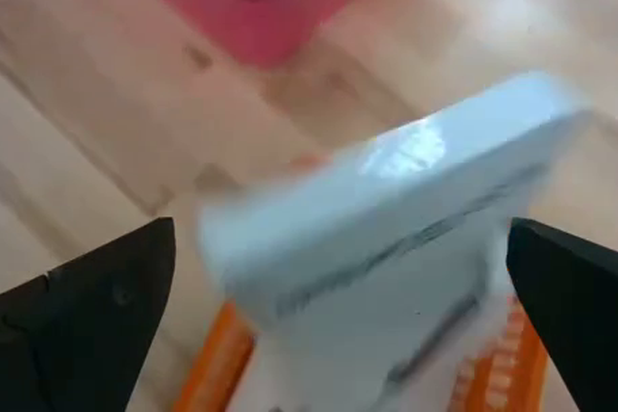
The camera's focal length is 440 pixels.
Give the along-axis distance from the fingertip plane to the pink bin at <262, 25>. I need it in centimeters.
13.6cm
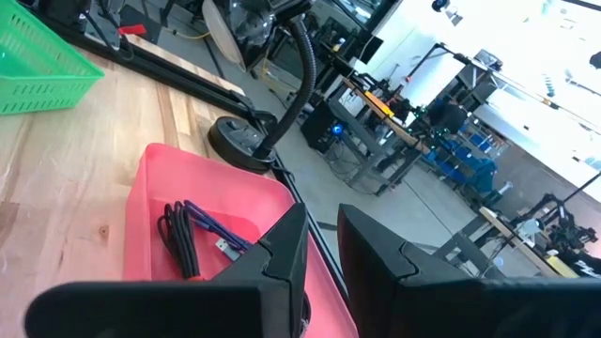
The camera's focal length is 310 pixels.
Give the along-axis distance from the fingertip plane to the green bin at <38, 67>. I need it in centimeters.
29.7cm
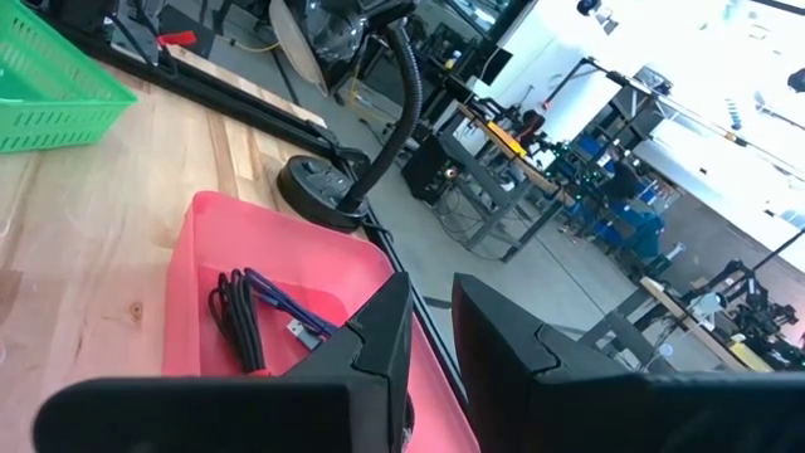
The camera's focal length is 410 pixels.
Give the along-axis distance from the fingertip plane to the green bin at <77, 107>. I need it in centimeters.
23.1cm
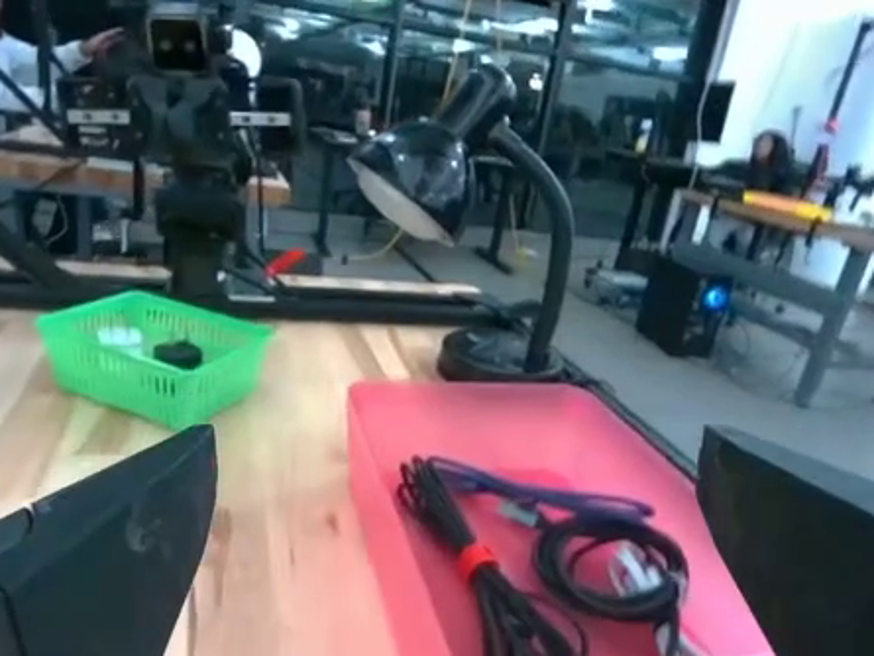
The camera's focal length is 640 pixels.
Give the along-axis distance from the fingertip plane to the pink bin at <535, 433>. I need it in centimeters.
34.3cm
